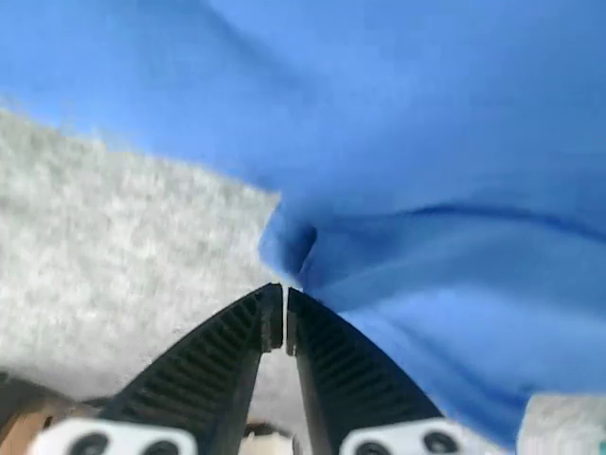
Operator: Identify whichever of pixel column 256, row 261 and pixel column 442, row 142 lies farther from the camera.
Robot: pixel column 256, row 261
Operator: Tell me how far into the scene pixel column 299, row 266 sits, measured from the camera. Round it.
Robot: 13 centimetres
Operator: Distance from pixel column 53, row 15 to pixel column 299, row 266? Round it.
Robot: 9 centimetres
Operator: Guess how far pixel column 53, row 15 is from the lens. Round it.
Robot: 9 centimetres
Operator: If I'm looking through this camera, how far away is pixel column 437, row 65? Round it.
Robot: 9 centimetres
